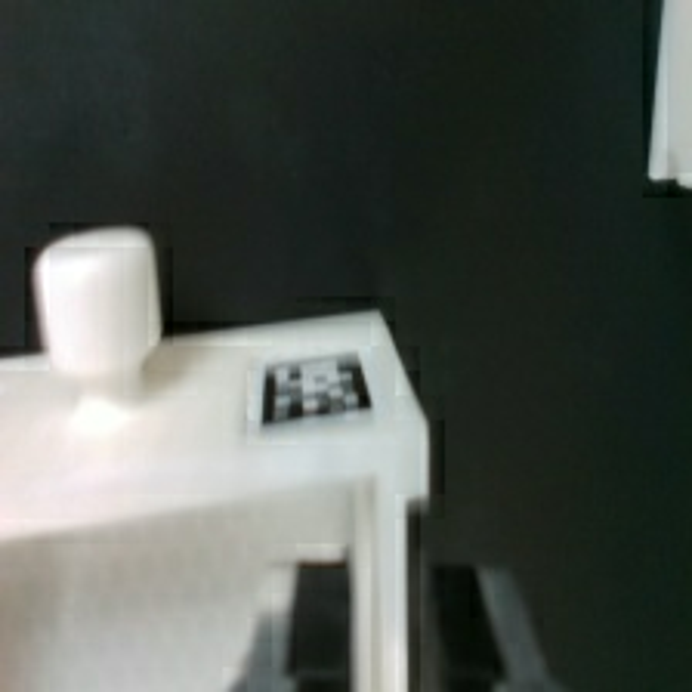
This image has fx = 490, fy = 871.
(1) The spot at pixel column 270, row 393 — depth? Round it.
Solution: It's roughly 8 centimetres from the lens.
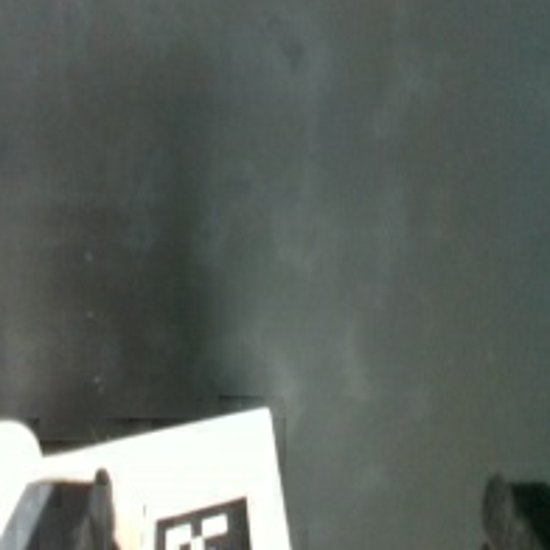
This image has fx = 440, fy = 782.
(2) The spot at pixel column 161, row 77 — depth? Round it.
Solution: It's roughly 14 centimetres from the lens.
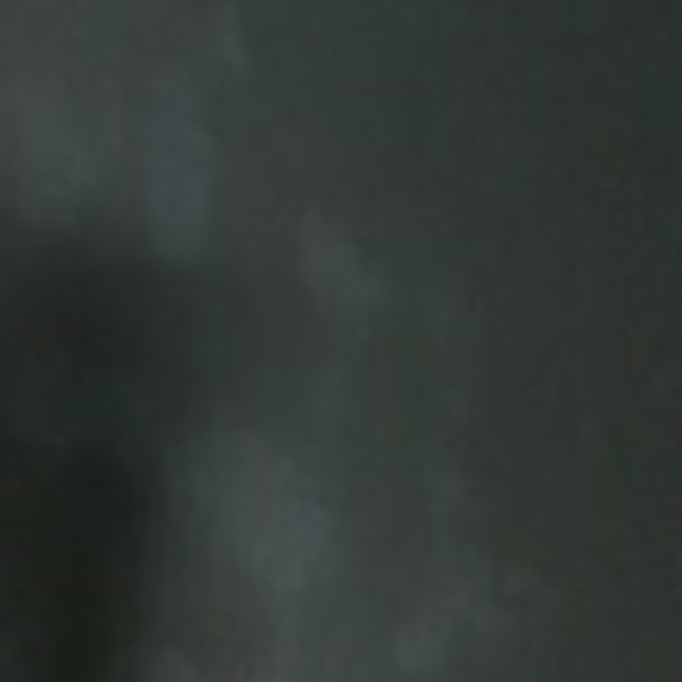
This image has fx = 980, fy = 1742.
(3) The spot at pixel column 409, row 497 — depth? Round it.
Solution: It's roughly 20 centimetres from the lens.
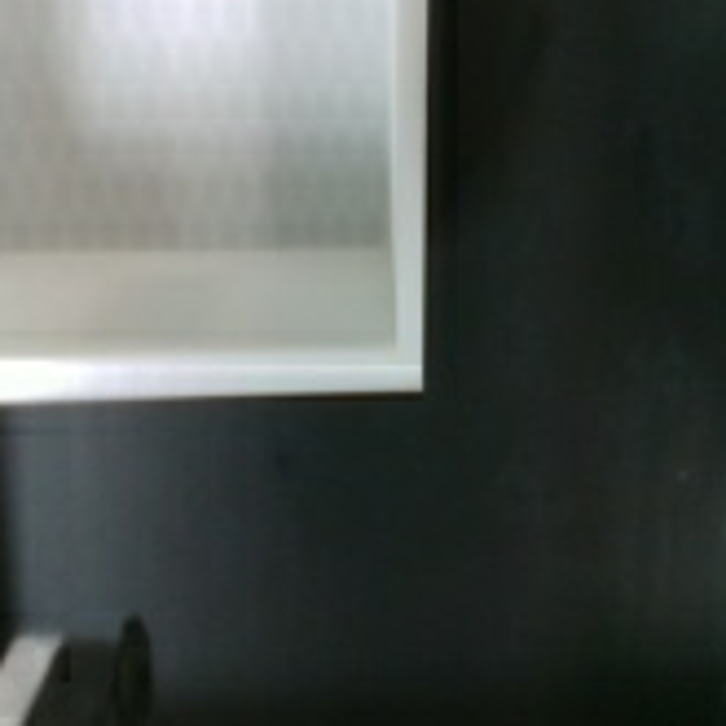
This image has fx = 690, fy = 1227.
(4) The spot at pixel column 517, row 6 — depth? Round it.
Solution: It's roughly 16 centimetres from the lens.
